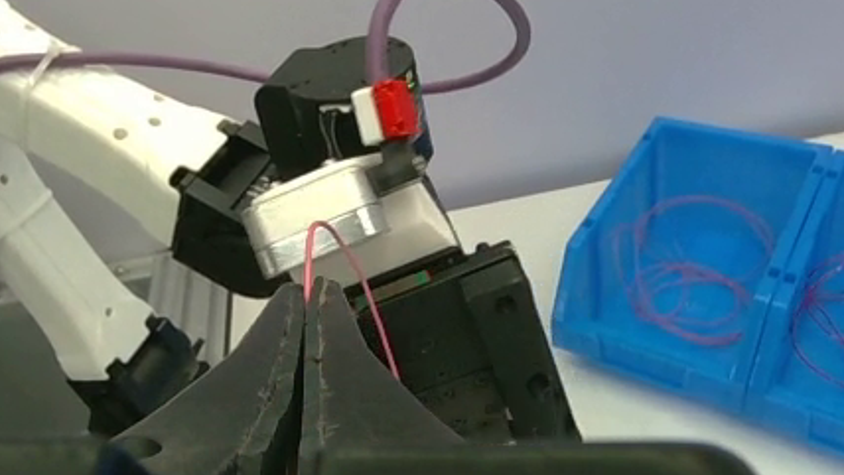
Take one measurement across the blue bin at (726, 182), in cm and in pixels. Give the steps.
True span ≈ 14.7 cm
Edge pixels: (591, 214), (779, 280)
Span in pixels = √((779 - 591)² + (280 - 214)²) = 199 px
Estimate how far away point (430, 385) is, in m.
0.291
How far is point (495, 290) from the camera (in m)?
0.269
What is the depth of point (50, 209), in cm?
52.7
